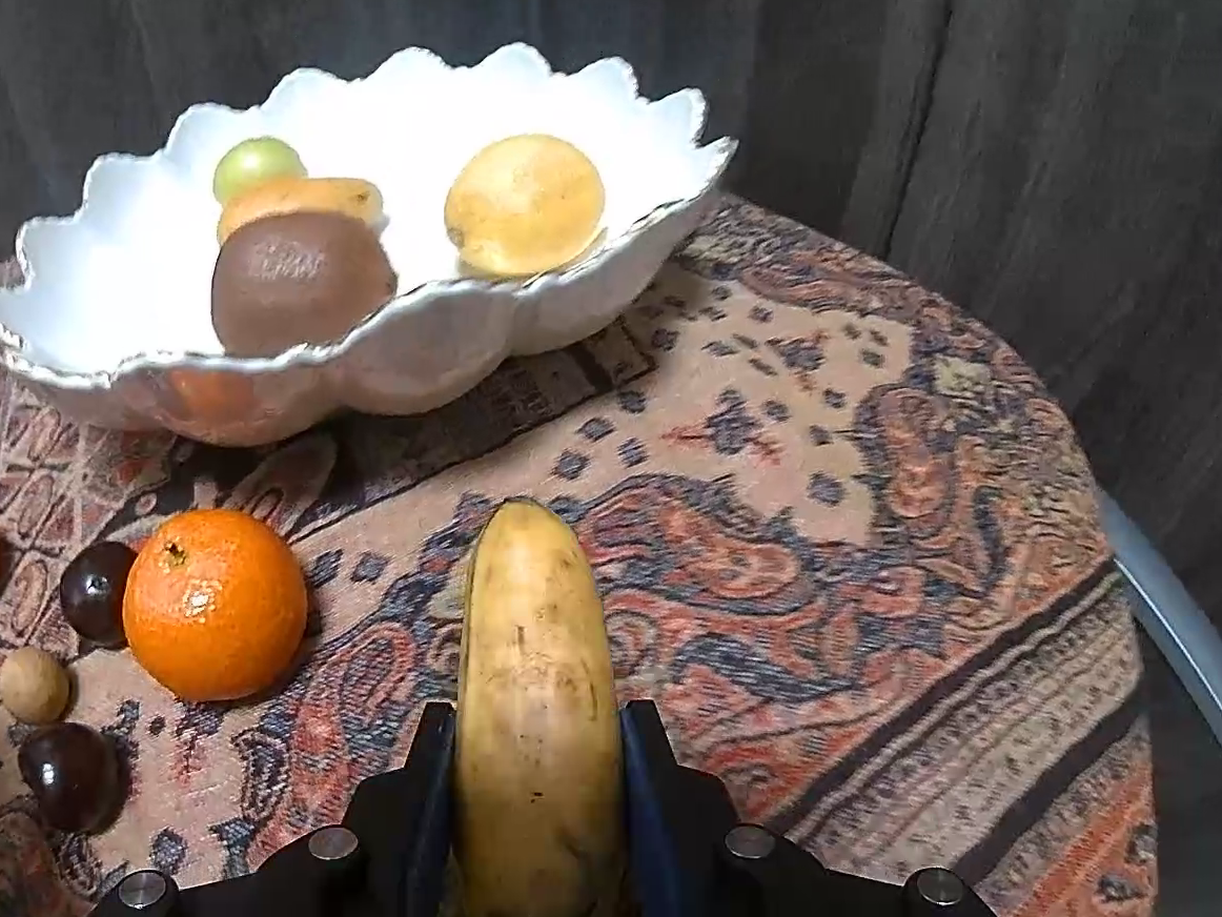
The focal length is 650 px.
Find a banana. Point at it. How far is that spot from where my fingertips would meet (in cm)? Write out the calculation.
Where the fingertips would meet: pixel (543, 726), depth ≈ 12.9 cm
Banana: pixel (536, 777), depth ≈ 9.6 cm
Forward = object depth - fingertip depth = 9.6 - 12.9 = -3.3 cm
Right of the fingertips ≈ -0.1 cm
Down from the fingertips ≈ -0.1 cm
Straight-line distance = sqrt(forward^2 + right^2 + down^2) = sqrt((-3.3)^2 + (-0.1)^2 + (-0.1)^2) = 3.3 cm
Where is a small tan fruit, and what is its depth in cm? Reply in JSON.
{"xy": [34, 687], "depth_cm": 13.1}
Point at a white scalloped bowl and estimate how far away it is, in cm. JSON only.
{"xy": [104, 321], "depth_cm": 20.9}
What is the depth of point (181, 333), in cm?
22.7
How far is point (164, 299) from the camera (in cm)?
23.6
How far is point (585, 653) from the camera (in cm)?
11.0
